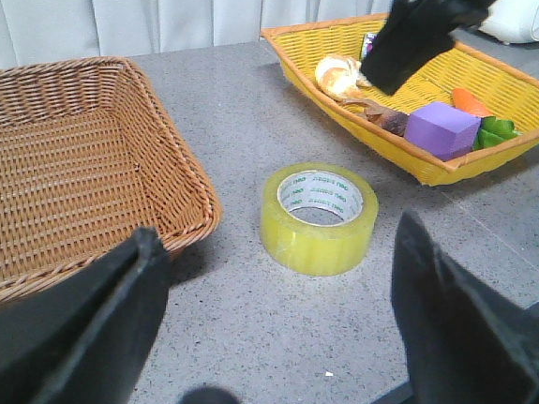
With the camera turning leftward, would whatever is at the centre of the current view leave the shot later or earlier than the orange carrot?

later

If an ultrasonic sensor beside the lens pinged both, which echo would return first: the tape or the orange carrot?

the tape

With pixel rows counted downward from the top edge, which has the larger row number, the orange carrot or the tape?

the tape

Suppose the gripper picks items starting from the bottom of the frame and working up. Which of the purple block at pixel (441, 129) or the tape does it pick first?

the tape

Suppose someone mistakenly exchanged the positions of the purple block at pixel (441, 129) and the tape. Would the purple block at pixel (441, 129) end up on the left or right of the tape from this camera's view?

left

If the arm on the image's right takes whichever of the two is further right, which does it take, the purple block at pixel (441, 129) or the tape?

the purple block

